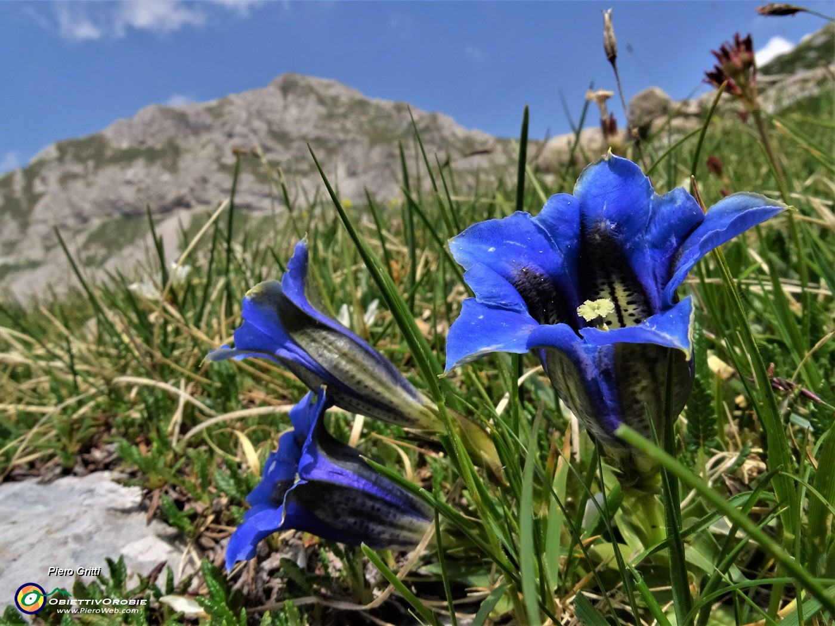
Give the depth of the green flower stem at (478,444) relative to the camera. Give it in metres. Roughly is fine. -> 0.12 m
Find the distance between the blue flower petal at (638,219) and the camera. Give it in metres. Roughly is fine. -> 0.10 m
